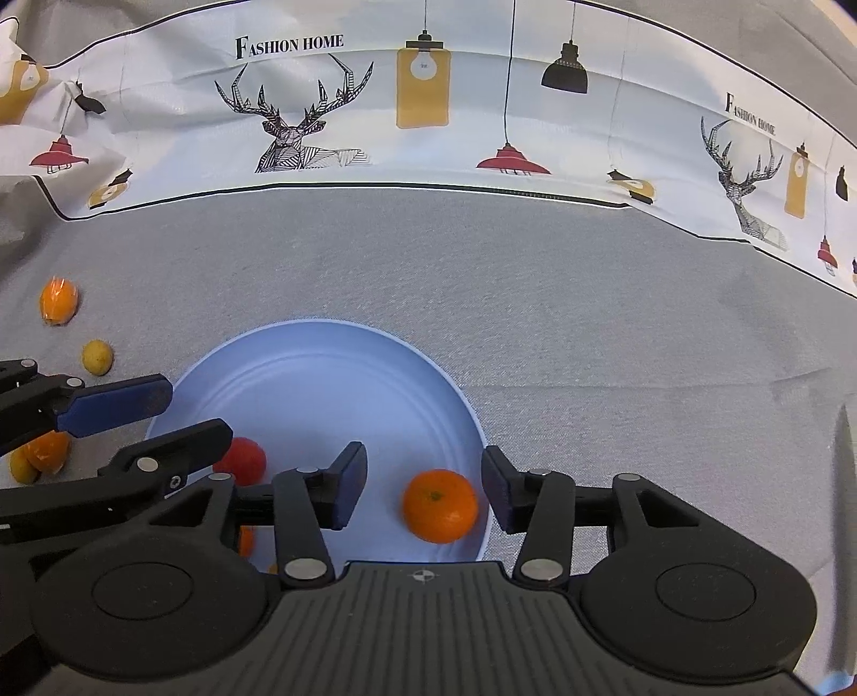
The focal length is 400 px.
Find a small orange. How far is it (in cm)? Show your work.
Position in the image: (438, 504)
Edges: (402, 506), (478, 506)
Span in the image = 478 - 402 = 76 px
Actual span: about 3.7 cm
Distance from the camera = focal length * actual span / span in the image = 400 * 3.7 / 76 = 19.5 cm
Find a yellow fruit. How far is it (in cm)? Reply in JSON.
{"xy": [96, 356], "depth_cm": 22.3}
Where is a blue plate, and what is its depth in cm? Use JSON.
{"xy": [305, 387], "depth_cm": 24.0}
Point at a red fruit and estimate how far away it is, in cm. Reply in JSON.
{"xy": [245, 460], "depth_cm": 19.1}
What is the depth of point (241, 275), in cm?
29.2
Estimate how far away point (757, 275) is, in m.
0.353
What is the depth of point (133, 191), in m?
0.350
